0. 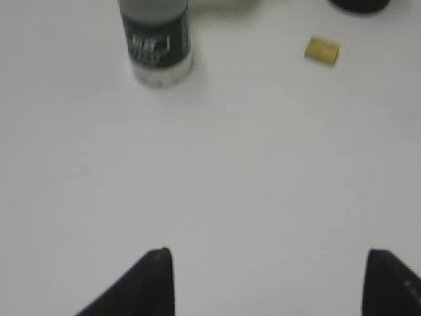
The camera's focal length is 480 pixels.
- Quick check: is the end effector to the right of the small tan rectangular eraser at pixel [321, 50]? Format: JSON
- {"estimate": false}
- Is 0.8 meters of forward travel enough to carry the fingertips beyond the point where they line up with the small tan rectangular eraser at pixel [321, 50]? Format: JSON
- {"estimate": true}
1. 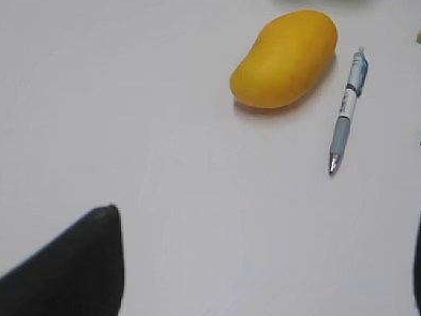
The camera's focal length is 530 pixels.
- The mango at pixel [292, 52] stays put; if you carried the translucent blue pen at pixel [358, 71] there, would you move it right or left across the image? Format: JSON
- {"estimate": "left"}
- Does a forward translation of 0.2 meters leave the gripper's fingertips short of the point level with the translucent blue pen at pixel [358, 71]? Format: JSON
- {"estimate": true}
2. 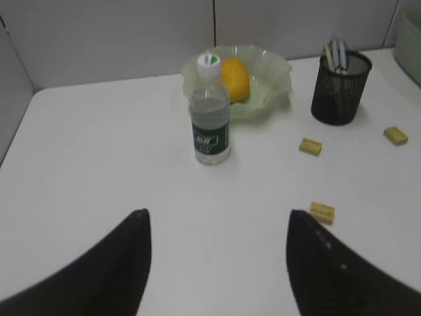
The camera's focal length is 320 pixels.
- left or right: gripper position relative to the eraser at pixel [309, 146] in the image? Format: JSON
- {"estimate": "left"}
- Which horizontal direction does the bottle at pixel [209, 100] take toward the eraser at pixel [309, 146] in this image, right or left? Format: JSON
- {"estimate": "right"}
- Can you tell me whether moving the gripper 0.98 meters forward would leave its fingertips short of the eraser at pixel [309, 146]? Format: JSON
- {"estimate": false}
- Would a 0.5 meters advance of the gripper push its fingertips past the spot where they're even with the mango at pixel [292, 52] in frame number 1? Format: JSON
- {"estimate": true}
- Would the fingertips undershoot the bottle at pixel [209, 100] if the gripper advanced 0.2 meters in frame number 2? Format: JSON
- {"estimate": true}
